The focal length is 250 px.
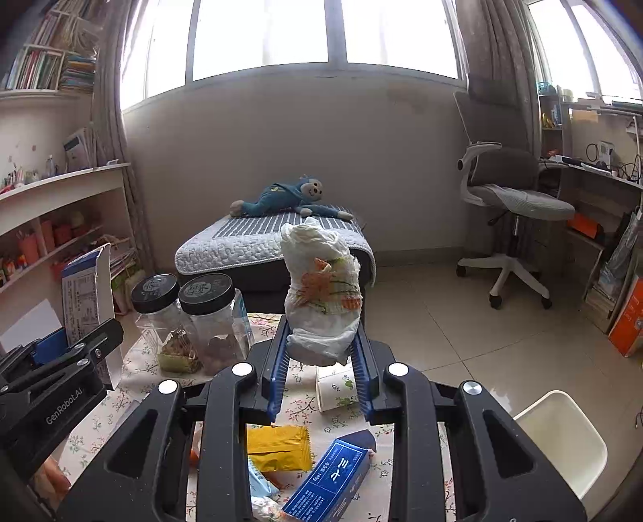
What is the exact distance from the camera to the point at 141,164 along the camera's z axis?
103.0 cm

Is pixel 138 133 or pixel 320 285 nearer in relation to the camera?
pixel 320 285

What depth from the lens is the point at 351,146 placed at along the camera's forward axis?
1.106 meters

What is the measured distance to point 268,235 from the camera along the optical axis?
67.9 cm

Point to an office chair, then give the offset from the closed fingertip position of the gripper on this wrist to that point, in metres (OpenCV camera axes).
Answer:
(510, 209), offset (0.735, -0.243, 0.614)

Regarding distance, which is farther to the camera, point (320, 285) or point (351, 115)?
point (351, 115)

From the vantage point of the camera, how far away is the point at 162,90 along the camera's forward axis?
92.0 centimetres

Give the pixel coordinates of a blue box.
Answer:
(330, 482)

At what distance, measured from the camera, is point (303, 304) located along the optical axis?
0.105m

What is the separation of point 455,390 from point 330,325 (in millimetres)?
57

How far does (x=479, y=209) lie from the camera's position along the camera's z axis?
116.6 cm

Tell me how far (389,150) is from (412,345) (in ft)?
2.987

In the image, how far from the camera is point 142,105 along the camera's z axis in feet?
2.943

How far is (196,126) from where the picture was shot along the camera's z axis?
3.274 feet

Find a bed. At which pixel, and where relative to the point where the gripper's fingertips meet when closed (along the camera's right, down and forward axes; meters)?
(257, 240), offset (-0.175, -0.096, 0.526)

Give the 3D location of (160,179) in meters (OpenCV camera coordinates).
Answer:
(-0.872, -0.450, 1.080)

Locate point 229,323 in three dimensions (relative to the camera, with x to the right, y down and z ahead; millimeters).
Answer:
(-137, 91, 346)

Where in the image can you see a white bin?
(563, 437)

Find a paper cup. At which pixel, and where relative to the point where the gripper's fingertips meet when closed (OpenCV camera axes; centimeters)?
(335, 387), offset (1.8, 13.3, 17.7)

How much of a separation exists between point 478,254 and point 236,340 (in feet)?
4.653

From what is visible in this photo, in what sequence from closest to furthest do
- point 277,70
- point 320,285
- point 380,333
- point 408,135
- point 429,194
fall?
point 320,285
point 380,333
point 277,70
point 408,135
point 429,194

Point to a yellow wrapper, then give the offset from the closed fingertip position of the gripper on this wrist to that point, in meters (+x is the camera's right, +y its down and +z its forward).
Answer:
(277,446), offset (-0.052, 0.176, 0.097)

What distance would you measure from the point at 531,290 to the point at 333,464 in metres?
1.336
